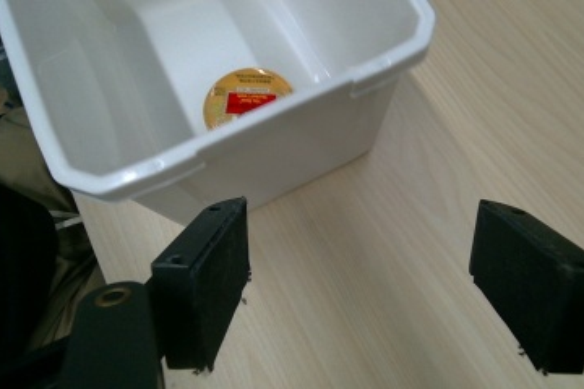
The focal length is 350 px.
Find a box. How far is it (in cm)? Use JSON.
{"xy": [159, 161], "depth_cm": 13.3}
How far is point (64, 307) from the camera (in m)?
0.317
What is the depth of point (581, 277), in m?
0.066
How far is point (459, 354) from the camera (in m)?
0.240
